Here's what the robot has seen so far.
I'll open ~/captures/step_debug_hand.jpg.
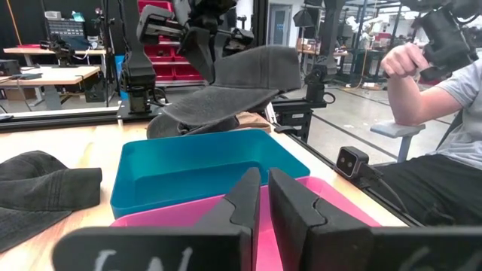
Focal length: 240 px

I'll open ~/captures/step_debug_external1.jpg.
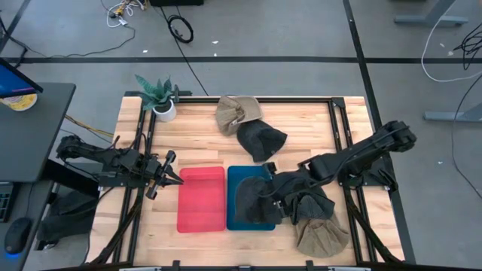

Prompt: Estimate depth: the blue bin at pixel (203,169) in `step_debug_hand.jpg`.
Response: About 483 millimeters.

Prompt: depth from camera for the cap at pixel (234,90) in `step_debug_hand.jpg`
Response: About 328 millimeters.

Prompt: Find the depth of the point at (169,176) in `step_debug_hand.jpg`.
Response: About 458 millimeters.

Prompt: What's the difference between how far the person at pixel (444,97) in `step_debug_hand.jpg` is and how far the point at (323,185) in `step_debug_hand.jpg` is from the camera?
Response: About 289 millimeters.

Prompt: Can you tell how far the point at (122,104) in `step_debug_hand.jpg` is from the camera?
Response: About 802 millimeters.

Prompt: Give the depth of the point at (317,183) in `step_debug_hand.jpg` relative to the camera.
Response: About 312 millimeters.

